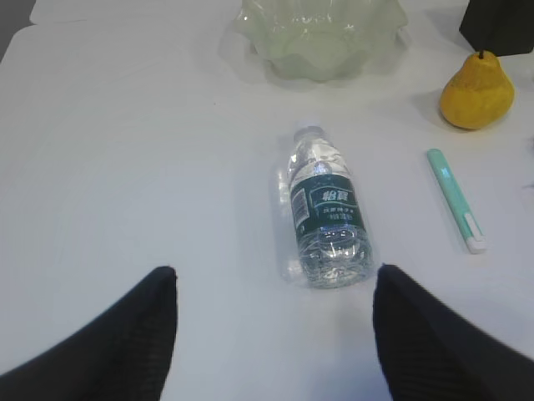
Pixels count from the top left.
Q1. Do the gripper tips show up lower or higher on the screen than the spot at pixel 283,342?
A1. Higher.

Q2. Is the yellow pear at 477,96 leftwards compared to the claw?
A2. No.

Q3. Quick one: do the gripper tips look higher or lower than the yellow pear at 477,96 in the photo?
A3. Lower.

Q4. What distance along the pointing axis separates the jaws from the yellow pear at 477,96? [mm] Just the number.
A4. 336

